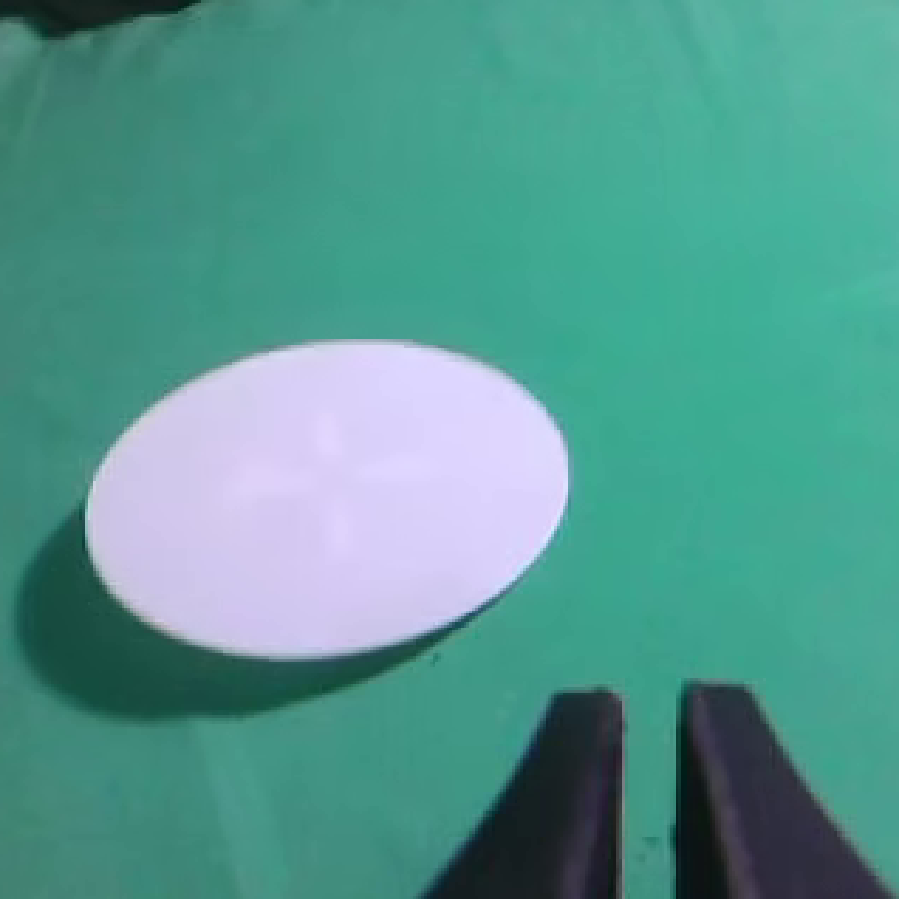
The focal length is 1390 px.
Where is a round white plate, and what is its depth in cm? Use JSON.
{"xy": [326, 501], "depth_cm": 34.6}
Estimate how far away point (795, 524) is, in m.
0.329
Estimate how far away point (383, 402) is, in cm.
37.5
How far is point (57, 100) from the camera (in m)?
0.597
